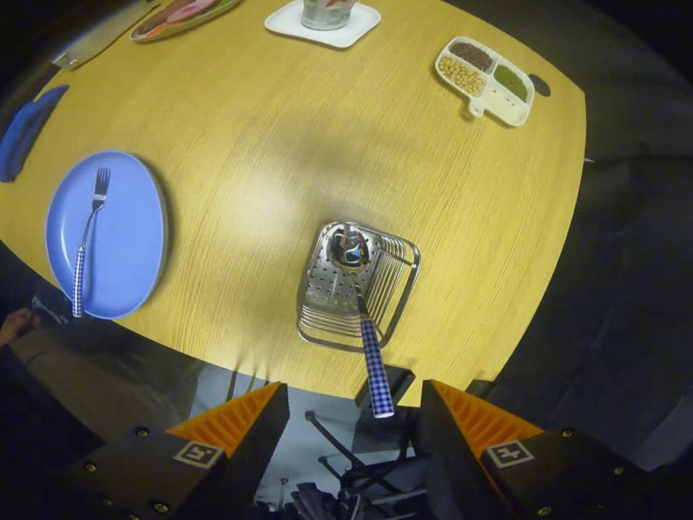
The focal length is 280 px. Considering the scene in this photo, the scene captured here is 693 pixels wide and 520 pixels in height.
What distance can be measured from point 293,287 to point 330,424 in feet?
4.336

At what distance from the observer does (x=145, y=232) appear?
0.247 metres

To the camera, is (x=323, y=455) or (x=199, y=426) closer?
(x=199, y=426)

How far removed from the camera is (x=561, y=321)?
38.9 cm

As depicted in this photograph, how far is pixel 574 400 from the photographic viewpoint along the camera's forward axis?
39.6cm

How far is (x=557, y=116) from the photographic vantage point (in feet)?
0.983

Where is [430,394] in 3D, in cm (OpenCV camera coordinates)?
(4.6, 8.5, 13.3)

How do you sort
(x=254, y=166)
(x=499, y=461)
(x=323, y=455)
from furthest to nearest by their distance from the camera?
(x=323, y=455) → (x=254, y=166) → (x=499, y=461)

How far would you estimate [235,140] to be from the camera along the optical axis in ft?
0.829

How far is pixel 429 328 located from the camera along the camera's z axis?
330mm

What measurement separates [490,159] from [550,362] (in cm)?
44.5

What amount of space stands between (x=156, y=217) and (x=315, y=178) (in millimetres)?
176

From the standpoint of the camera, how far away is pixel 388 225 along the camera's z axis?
11.69 inches

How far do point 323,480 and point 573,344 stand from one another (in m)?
1.800

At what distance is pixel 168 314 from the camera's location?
0.911ft

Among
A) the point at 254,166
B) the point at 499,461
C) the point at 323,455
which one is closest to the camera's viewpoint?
the point at 499,461

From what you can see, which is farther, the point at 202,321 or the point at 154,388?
the point at 154,388

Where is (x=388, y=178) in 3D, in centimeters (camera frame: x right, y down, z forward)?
(4.4, -10.2, 28.7)

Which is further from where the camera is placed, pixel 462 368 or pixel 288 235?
pixel 462 368

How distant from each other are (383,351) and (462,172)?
27.2cm

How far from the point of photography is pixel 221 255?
10.89 inches

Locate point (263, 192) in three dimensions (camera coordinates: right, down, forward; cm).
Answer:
(-8.5, -8.1, 27.0)

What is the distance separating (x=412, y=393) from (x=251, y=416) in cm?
31.9
